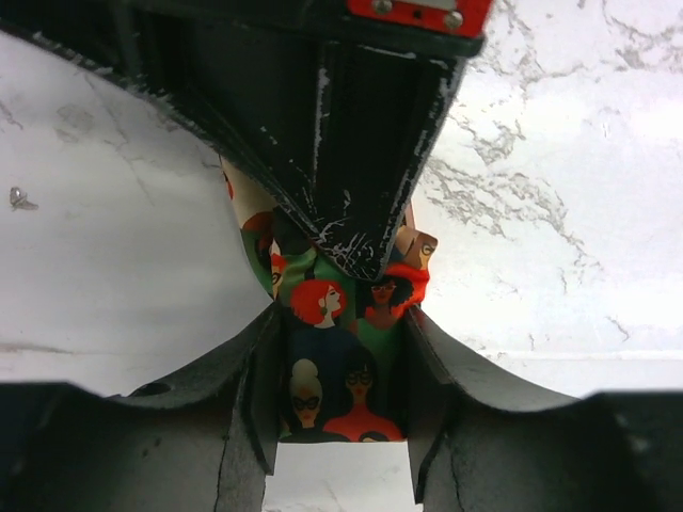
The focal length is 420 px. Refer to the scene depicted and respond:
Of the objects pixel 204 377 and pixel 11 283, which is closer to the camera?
pixel 204 377

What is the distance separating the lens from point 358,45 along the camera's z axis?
61 millimetres

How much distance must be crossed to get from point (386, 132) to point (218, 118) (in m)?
0.040

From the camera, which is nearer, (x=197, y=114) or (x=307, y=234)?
(x=197, y=114)

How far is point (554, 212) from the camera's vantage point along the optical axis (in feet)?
0.505

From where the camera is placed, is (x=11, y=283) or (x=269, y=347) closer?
(x=269, y=347)

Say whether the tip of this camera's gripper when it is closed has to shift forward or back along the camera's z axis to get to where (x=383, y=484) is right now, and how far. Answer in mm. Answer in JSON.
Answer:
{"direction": "forward", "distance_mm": 21}

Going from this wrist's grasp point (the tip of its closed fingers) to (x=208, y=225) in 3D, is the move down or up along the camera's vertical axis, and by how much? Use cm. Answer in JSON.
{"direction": "up", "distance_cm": 3.0}

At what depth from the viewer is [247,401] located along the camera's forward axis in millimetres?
89

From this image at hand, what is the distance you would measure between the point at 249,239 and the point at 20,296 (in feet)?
0.279

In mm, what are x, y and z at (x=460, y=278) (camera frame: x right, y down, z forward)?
(42, 8, 156)

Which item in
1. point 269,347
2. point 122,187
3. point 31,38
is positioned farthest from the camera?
point 122,187

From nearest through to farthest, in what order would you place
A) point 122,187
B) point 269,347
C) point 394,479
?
point 269,347, point 122,187, point 394,479

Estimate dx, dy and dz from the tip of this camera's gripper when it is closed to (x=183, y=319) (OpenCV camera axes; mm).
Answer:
(-58, 4, 3)

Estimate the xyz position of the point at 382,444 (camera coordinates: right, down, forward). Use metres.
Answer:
(0.014, 0.074, 0.166)

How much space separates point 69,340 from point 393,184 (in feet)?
0.430

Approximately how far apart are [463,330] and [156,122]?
0.433 feet

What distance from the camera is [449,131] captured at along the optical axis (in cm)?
14.6

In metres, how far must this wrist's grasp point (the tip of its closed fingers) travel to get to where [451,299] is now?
0.042

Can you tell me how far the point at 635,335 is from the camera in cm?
16.5

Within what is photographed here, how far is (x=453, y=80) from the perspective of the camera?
0.233 feet

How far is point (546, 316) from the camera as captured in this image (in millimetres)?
161

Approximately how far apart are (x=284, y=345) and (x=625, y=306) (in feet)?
0.436

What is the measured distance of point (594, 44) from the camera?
144mm

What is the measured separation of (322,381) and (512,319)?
79mm

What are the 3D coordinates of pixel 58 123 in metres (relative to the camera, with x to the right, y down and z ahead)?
(-0.096, -0.044, 0.137)

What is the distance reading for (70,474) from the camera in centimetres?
3.9
